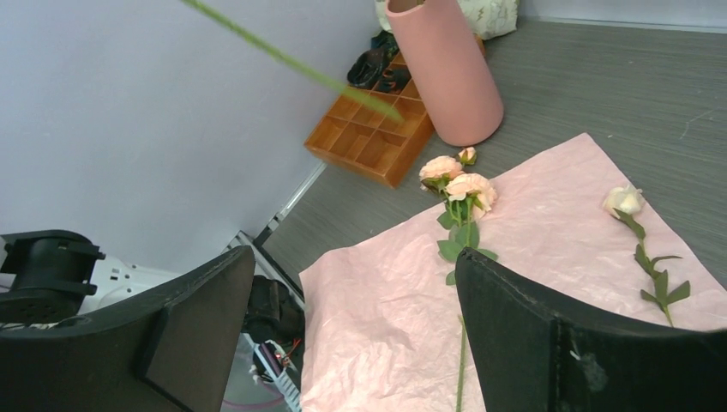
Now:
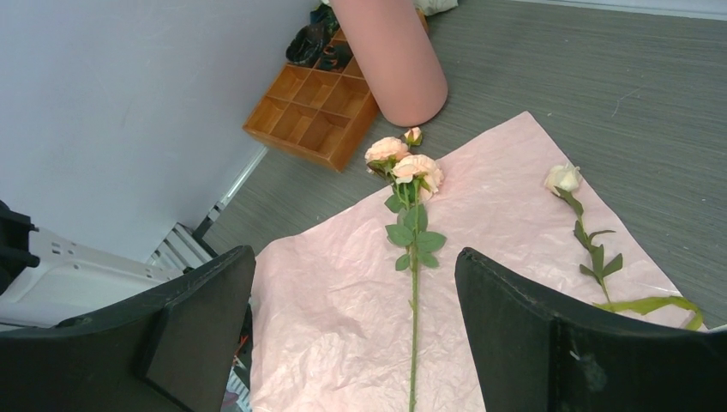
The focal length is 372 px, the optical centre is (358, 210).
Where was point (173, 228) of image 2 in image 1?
[236, 236]
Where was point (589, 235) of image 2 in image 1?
[651, 260]
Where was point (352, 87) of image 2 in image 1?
[409, 108]
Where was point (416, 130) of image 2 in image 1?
[470, 149]
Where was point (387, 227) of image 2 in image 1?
[439, 243]
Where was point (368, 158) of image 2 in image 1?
[422, 175]
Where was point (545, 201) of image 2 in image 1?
[604, 223]
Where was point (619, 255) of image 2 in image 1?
[686, 282]
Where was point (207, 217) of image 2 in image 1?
[266, 227]
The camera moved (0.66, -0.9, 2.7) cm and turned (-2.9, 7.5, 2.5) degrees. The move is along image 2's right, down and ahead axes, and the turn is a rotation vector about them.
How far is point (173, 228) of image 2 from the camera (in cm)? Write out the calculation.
In image 1: (236, 236)
Lens distortion: small
Corrected for the turn = (236, 236) rotated by (2.9, -7.5, -2.5) degrees = (181, 225)
Disparity in x = 181 - 173 = 8 px, too small to triangulate
Estimated depth ≈ 81.1 cm
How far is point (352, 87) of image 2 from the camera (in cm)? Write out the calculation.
In image 1: (409, 108)
Lens distortion: small
Corrected for the turn = (409, 108) rotated by (2.9, -7.5, -2.5) degrees = (355, 87)
Disparity in x = 355 - 352 = 3 px, too small to triangulate
Estimated depth ≈ 72.5 cm
